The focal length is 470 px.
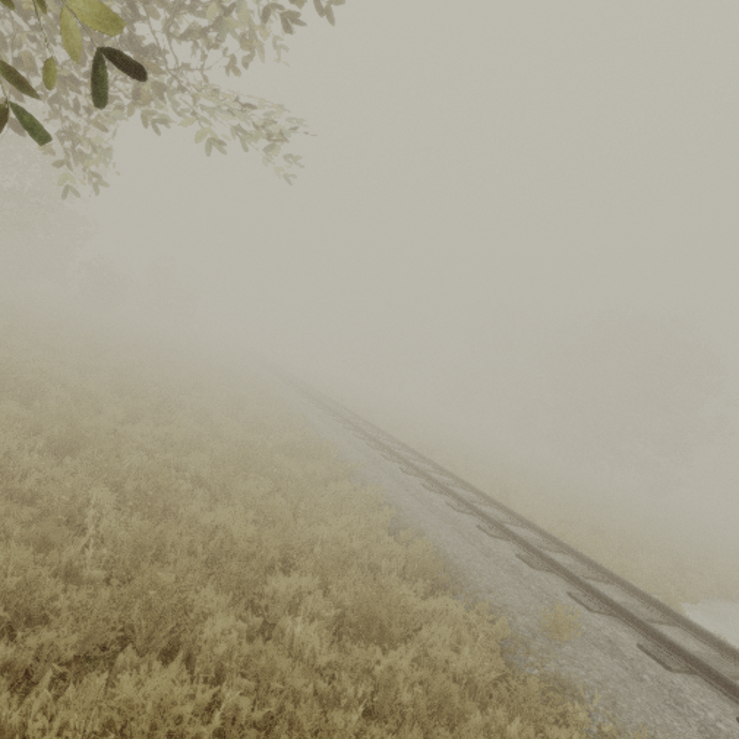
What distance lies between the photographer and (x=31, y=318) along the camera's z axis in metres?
17.8

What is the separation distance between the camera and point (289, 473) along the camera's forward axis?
992 centimetres

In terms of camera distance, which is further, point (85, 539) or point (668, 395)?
point (668, 395)

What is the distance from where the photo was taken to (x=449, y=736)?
14.0 ft

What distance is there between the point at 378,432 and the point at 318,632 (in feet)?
47.6

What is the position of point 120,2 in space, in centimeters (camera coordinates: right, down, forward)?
(-250, -369, 450)

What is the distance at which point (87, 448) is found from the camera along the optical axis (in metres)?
7.36

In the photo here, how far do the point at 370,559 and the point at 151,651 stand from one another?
12.1 ft

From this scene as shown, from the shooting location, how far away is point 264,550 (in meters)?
5.62

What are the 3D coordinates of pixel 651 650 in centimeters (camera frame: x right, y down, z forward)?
(374, 371, 644)

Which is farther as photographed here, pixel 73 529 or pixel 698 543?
pixel 698 543

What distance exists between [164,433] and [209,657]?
246 inches

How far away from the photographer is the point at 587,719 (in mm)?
4979

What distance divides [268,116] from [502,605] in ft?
23.5

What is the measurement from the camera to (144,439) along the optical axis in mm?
8817

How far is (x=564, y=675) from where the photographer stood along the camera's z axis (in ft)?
18.4

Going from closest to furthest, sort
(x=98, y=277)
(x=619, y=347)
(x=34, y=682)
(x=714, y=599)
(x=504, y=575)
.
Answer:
(x=34, y=682) → (x=504, y=575) → (x=714, y=599) → (x=98, y=277) → (x=619, y=347)

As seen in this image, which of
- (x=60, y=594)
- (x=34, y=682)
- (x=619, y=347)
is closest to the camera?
(x=34, y=682)

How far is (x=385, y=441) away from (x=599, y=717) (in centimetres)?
1301

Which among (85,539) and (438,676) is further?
(85,539)
